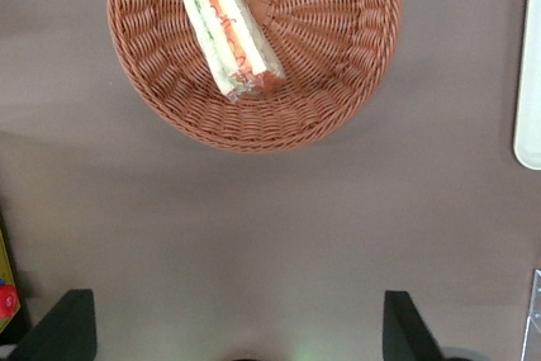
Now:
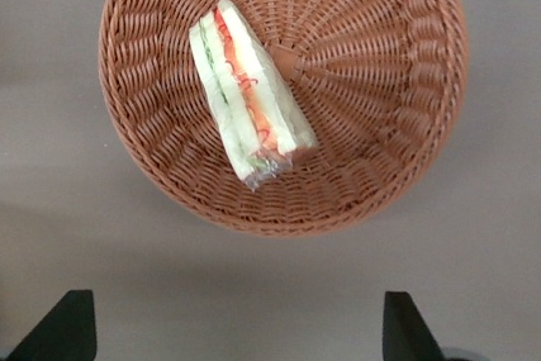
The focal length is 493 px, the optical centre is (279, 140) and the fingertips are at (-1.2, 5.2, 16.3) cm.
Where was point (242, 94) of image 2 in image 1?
[224, 30]
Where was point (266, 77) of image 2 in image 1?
[243, 18]
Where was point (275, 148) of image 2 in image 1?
[250, 70]
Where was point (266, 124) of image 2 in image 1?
[243, 52]
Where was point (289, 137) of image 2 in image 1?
[261, 61]
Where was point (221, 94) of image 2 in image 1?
[207, 31]
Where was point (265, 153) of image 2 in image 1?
[242, 74]
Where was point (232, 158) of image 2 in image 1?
[217, 80]
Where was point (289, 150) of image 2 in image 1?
[261, 71]
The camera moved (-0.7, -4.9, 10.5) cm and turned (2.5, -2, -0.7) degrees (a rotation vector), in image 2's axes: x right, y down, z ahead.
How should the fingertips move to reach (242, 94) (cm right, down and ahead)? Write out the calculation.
In image 1: (224, 30)
Lens distortion: small
Corrected for the turn = (224, 30) rotated by (-2.5, 2, 0.7) degrees = (243, 52)
Shift in y = 52 - 94 = -42 px
Pixels from centre = 52 - 140 = -88 px
Depth = (focal length * move down - pixels from centre * move ahead) / shift = (493 * (-4.9) - (-88) * 10.5) / (-42) = (-2415.7 - (-924)) / (-42) = -1491.7 / (-42) = 35.5 cm
Right of the camera = (x - centre x) * depth / focal length = (242 - 279) * 35.5 / 493 = -2.7 cm
Down from the camera = (y - centre y) * depth / focal length = (94 - 140) * 35.5 / 493 = -3.3 cm
From the fingertips = (right, down, depth) - fingertips = (-2.7, -3.3, 35.5) - (-1.2, 5.2, 16.3) = (-1.5, -8.5, 19.2) cm
Would the fingertips close on that exact spot? no
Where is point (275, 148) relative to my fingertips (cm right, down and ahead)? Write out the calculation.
In image 1: (250, 70)
Lens distortion: small
Corrected for the turn = (250, 70) rotated by (-2.5, 2, 0.7) degrees = (268, 92)
Shift in y = 92 - 148 = -56 px
Pixels from centre = 92 - 140 = -48 px
Depth = (focal length * move down - pixels from centre * move ahead) / shift = (493 * (-4.9) - (-48) * 10.5) / (-56) = (-2415.7 - (-504)) / (-56) = -1911.7 / (-56) = 34.1 cm
Right of the camera = (x - centre x) * depth / focal length = (275 - 279) * 34.1 / 493 = -0.3 cm
Down from the camera = (y - centre y) * depth / focal length = (148 - 140) * 34.1 / 493 = 0.6 cm
From the fingertips = (right, down, depth) - fingertips = (-0.3, 0.6, 34.1) - (-1.2, 5.2, 16.3) = (0.9, -4.6, 17.8) cm
Would the fingertips close on that exact spot? no
